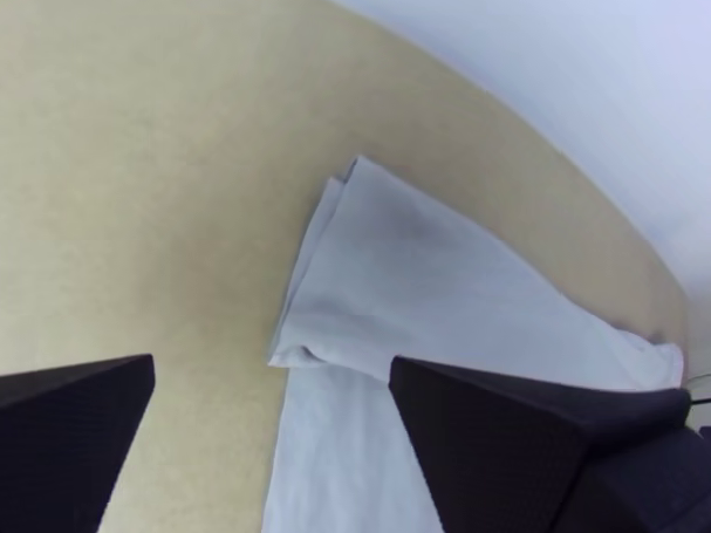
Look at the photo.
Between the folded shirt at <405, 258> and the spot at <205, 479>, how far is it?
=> About 173 millimeters apart.
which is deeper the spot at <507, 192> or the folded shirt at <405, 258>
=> The spot at <507, 192>.
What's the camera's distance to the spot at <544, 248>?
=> It's about 355 millimeters away.
